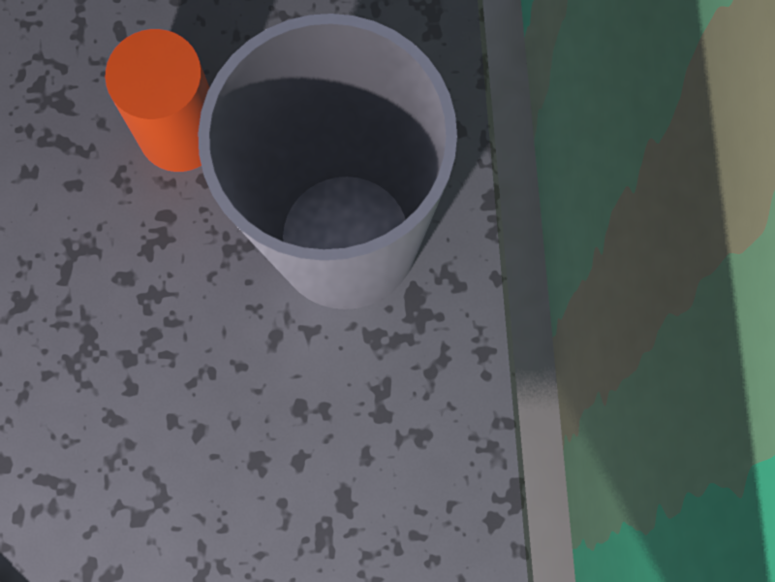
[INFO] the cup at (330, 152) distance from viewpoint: 47.7 cm
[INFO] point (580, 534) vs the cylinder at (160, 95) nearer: the cylinder at (160, 95)
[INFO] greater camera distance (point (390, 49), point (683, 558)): point (683, 558)
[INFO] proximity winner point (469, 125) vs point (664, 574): point (469, 125)
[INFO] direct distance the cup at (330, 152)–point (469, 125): 5.6 cm
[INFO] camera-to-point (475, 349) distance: 48.7 cm
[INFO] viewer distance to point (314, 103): 44.0 cm
